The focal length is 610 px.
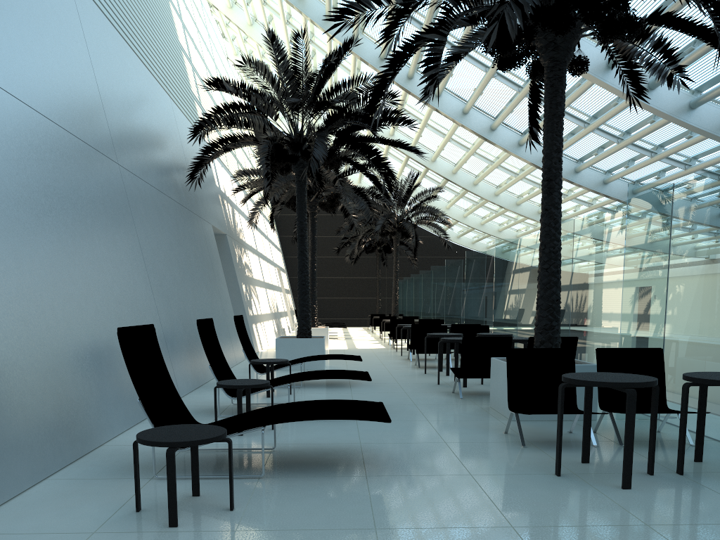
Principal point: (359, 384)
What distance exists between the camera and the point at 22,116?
569 centimetres

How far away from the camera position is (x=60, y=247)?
587 centimetres

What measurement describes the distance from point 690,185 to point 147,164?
7.79 m

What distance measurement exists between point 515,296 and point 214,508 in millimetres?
9824

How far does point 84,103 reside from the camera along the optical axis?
749 centimetres

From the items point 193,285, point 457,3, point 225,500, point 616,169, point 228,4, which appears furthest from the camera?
point 228,4

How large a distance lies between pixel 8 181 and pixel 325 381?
20.4 ft

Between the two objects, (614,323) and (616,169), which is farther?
(616,169)

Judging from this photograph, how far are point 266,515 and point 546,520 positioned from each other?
1.74 meters

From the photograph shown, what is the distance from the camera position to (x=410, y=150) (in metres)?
12.5

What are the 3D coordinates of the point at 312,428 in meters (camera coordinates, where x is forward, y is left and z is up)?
(6.59, 0.51, -0.48)

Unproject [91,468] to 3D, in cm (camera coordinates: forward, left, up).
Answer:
(497, 218, -69)

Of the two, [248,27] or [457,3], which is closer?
[457,3]

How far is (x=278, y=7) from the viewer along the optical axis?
19.5 m

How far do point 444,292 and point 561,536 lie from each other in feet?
58.8

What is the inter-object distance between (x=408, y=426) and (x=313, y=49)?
1997cm

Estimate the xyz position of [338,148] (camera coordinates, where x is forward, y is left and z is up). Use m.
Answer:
(12.44, 0.44, 4.77)

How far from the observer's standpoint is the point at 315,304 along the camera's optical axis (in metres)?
18.7

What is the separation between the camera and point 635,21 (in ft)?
22.2

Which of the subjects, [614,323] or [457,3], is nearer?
[457,3]

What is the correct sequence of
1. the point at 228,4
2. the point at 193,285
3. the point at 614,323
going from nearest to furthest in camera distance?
the point at 614,323 → the point at 193,285 → the point at 228,4

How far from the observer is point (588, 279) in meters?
9.02

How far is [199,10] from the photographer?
22.0 metres
